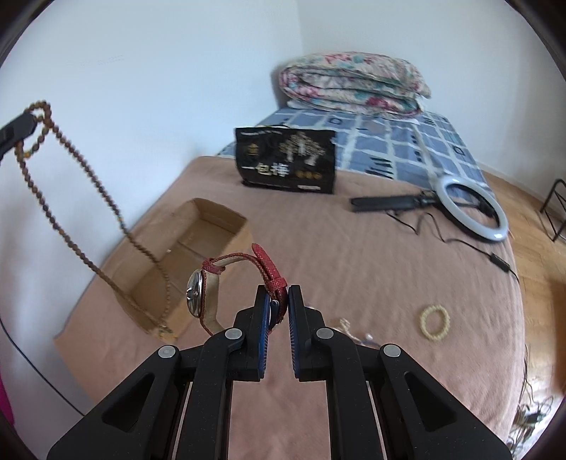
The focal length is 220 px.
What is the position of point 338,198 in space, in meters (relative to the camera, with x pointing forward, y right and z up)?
(0.484, 0.137, 0.085)

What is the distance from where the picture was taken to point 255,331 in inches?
3.25

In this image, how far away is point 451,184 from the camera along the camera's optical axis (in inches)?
18.35

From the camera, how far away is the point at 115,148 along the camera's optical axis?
40.4 cm

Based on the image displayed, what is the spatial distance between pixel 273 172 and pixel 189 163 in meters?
0.342

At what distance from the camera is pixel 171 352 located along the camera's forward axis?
0.066 metres

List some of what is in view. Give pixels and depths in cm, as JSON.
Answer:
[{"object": "black bag", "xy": [287, 161], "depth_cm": 47.3}]

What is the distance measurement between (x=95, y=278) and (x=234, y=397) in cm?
45.2

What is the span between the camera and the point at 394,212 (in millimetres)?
433

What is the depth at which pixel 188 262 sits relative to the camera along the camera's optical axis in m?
0.402

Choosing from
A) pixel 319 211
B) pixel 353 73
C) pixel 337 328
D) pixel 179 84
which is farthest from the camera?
pixel 353 73

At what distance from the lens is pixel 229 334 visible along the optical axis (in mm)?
77

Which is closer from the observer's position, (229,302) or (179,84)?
(229,302)

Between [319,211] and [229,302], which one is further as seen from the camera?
[319,211]

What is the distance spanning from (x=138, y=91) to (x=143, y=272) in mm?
467

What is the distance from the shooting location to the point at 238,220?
0.400 metres

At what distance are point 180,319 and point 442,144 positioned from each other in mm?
1083

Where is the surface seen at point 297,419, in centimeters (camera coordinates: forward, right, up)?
(21.0, 2.5, -24.2)
